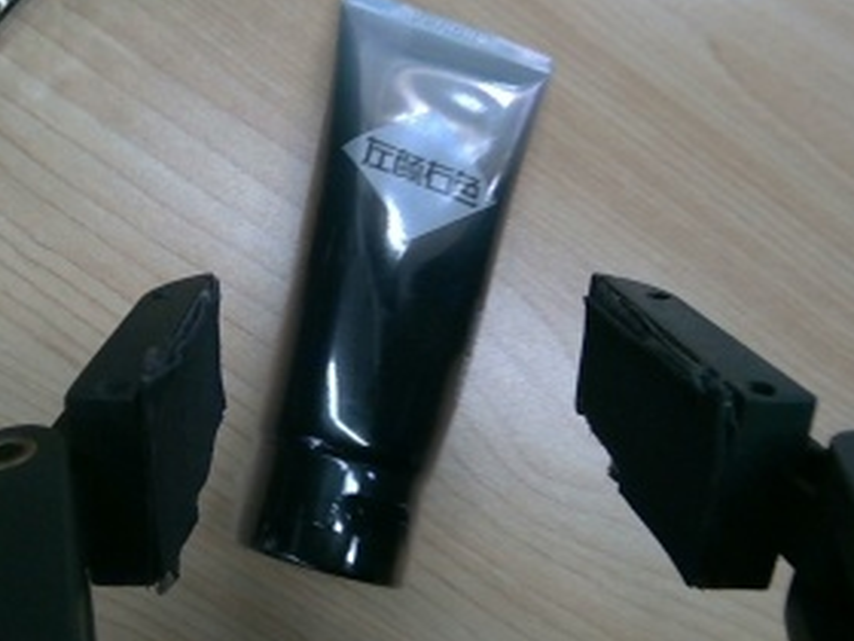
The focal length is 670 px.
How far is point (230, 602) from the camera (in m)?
0.156
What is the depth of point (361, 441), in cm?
14.1
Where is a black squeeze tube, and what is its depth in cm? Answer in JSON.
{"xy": [401, 297], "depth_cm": 14.6}
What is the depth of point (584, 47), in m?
0.191
